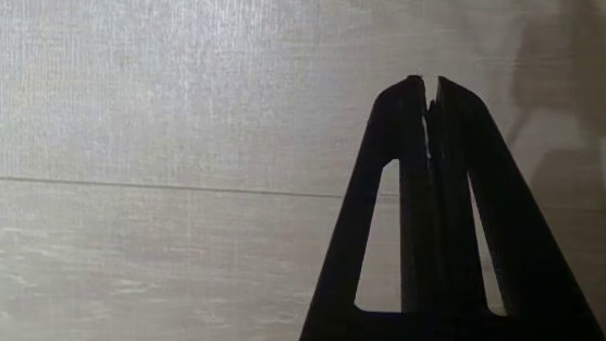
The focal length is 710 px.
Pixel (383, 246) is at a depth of 56.0 cm.
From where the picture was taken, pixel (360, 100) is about 54.2 cm away.
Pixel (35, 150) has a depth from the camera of 58.2 cm.
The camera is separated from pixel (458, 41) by 52.4 cm.
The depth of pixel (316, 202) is 56.7 cm.
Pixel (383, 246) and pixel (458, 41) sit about 16.9 cm from each other.
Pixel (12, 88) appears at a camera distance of 57.2 cm.
